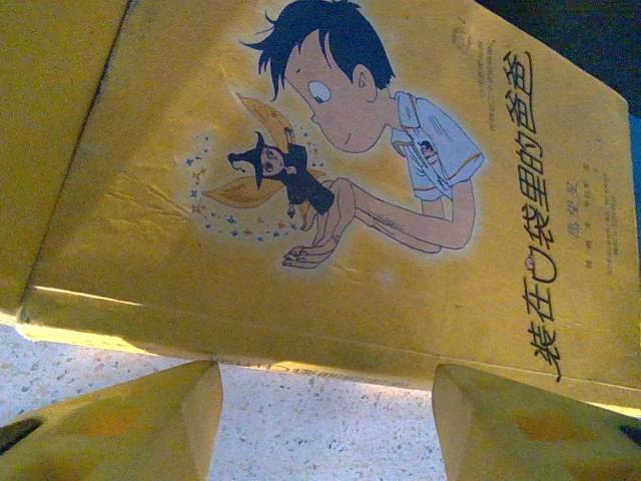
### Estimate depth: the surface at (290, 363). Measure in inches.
roughly 4in

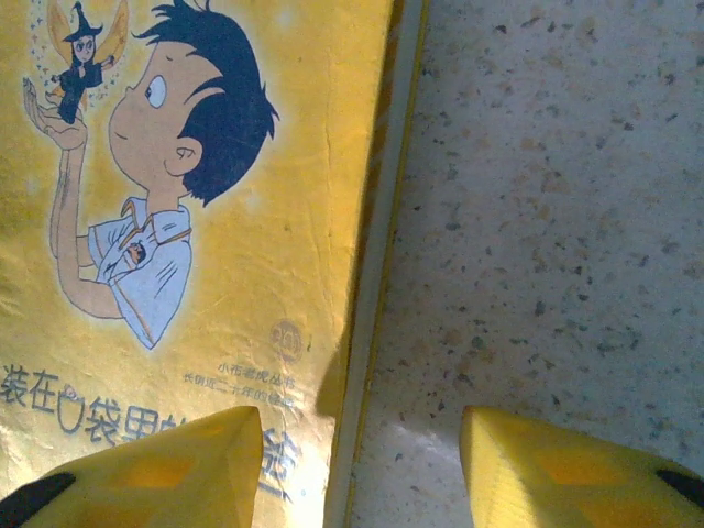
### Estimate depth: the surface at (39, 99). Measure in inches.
roughly 5in

